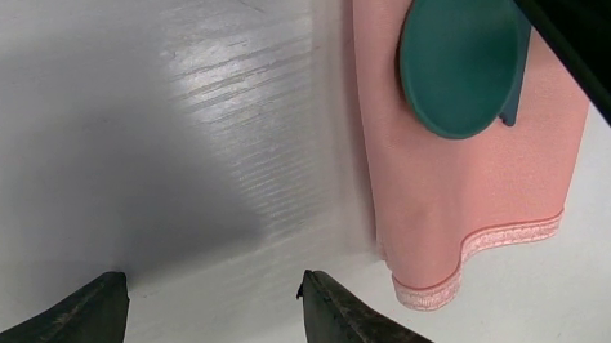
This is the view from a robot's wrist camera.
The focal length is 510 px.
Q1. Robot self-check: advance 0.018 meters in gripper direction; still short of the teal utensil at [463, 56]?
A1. Yes

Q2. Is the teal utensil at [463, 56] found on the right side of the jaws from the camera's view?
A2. Yes

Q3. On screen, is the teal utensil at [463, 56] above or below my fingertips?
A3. Above

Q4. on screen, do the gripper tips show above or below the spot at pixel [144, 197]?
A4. Below

